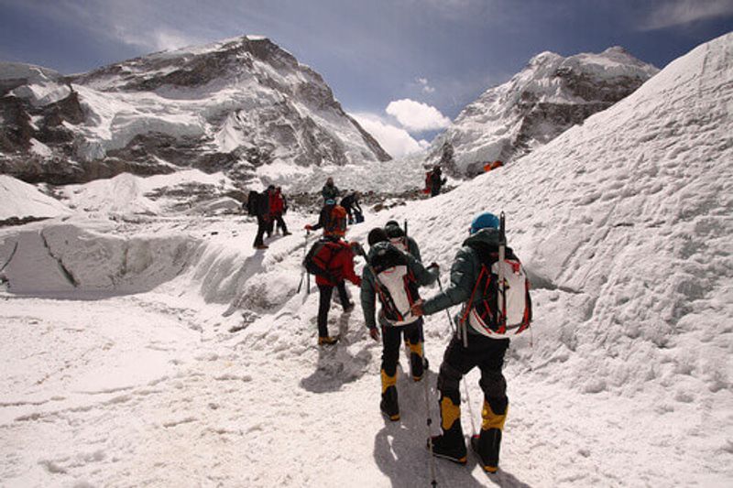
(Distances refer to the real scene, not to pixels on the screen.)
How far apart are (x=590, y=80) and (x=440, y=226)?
52.5 meters

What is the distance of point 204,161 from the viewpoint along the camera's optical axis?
55094mm

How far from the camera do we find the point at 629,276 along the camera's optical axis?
4.55m

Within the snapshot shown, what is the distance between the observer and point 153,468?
10.7 feet

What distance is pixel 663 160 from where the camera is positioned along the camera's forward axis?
5.80 meters

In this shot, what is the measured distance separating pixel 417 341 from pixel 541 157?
22.8 feet

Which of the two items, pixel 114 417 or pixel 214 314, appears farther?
pixel 214 314

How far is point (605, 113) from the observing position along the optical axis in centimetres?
871

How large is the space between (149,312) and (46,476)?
7.88 metres

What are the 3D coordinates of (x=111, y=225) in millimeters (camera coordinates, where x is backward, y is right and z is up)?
(-14234, -10701, 768)

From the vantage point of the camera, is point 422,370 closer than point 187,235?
Yes

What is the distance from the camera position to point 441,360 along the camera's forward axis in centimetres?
500

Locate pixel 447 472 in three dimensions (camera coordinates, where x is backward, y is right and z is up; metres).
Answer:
(-3.10, 0.74, -2.09)

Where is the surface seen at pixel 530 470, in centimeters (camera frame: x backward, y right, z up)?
(-310, 150, -207)

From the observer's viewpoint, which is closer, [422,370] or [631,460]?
[631,460]

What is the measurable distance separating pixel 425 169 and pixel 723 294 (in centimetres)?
4073

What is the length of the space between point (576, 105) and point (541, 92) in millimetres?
5212

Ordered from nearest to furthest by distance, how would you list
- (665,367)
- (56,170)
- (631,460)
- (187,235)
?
(631,460), (665,367), (187,235), (56,170)

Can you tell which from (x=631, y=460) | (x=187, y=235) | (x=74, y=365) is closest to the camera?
(x=631, y=460)

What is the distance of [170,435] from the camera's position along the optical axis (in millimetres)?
3773

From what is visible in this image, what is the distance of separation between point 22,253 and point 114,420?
44.9 ft

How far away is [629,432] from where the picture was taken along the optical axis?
3301 mm

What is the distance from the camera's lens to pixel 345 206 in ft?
43.6
